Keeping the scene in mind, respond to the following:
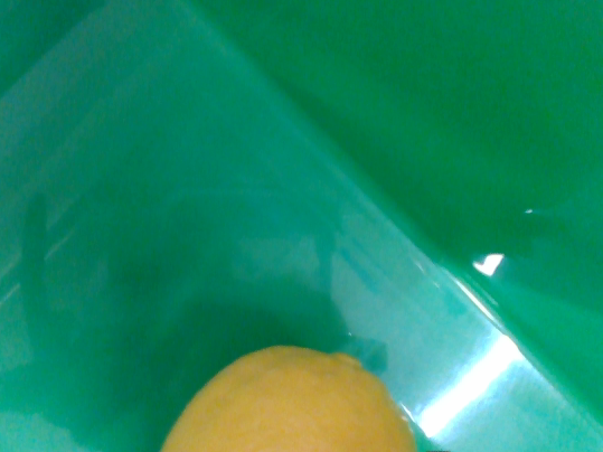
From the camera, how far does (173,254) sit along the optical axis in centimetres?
16.4

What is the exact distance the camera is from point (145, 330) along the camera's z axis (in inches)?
6.40

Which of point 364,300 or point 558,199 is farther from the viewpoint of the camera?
point 364,300

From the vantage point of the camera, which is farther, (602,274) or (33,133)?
(33,133)

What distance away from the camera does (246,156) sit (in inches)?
6.57

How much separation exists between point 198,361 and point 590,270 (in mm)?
90

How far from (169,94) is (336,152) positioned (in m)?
0.043

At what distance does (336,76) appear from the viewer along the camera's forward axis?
14.8cm

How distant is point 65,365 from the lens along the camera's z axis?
15.9 cm

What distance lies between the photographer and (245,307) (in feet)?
0.548

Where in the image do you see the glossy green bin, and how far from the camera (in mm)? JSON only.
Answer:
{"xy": [395, 129], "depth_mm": 148}

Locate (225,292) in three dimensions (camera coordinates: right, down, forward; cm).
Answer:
(-1.9, 1.6, 16.6)

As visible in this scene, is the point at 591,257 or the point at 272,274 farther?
the point at 272,274

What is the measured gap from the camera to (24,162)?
15.7 centimetres

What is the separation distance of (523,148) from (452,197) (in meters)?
0.033

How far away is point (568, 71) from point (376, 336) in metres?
0.091

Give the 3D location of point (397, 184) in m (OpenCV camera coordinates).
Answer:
(0.023, -0.010, 0.166)

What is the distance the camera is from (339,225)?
172 millimetres

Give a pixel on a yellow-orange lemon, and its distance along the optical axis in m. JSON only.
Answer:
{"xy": [289, 425], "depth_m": 0.118}
